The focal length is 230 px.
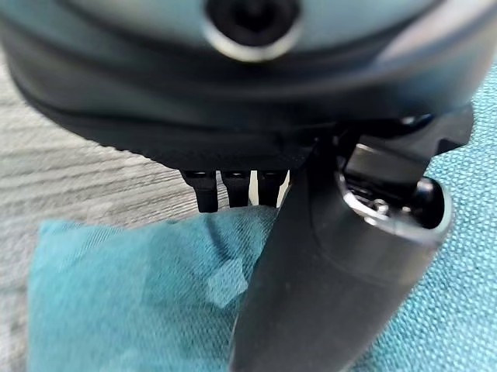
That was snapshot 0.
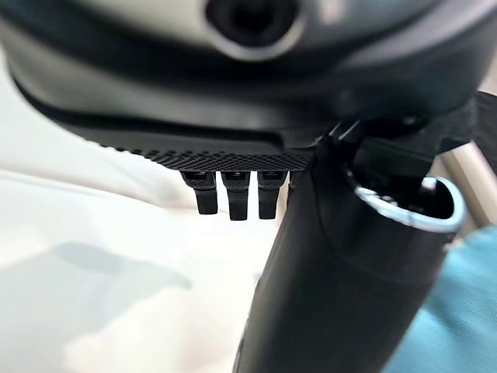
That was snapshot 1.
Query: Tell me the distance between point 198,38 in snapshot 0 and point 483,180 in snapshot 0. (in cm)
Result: 11.1
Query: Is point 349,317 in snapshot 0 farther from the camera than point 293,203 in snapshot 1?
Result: No
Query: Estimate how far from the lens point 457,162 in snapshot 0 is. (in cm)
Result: 9.6
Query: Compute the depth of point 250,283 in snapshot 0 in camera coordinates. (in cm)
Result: 8.4
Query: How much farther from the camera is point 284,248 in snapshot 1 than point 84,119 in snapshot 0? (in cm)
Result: 2.5
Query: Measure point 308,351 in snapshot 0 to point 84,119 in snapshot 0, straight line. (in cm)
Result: 8.9
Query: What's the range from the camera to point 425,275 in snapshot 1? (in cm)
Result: 6.1
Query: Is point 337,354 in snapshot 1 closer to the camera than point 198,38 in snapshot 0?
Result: No
